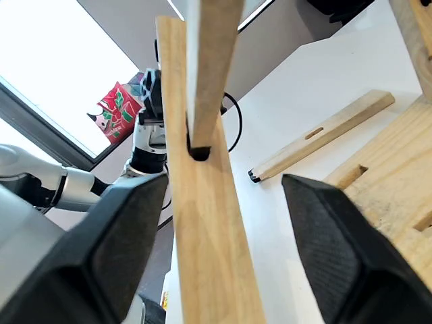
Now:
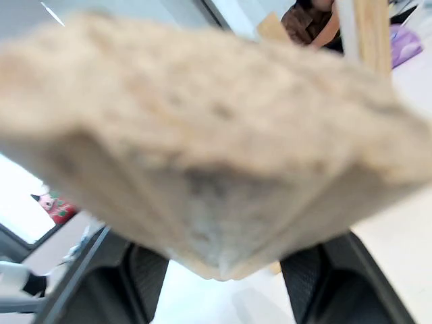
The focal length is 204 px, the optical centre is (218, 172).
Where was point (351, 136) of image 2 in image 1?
out of view
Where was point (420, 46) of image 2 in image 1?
out of view
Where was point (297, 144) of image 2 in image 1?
out of view
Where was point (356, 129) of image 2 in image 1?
out of view
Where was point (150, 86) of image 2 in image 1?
out of view
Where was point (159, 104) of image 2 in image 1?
out of view
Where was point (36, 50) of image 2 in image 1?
out of view
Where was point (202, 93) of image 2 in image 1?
out of view
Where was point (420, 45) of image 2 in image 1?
out of view
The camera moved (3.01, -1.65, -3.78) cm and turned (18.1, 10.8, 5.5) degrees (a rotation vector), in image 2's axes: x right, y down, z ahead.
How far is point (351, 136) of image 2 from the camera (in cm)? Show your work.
In image 1: out of view, so can't triangulate
Estimated depth: about 4.2 cm
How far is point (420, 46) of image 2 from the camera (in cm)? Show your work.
In image 1: out of view, so can't triangulate
Estimated depth: about 39.5 cm
